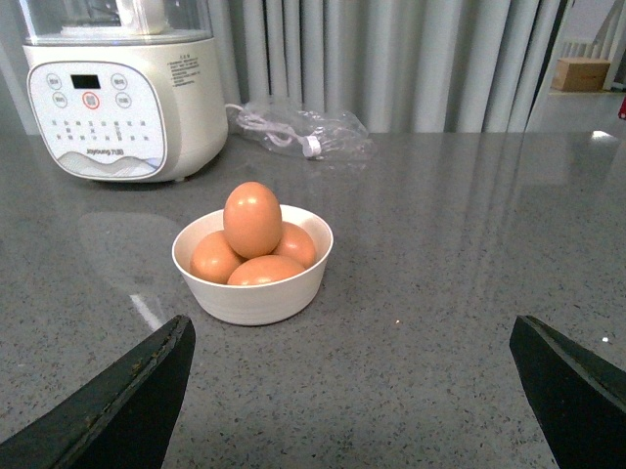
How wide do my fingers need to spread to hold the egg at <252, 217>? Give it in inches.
1.6 inches
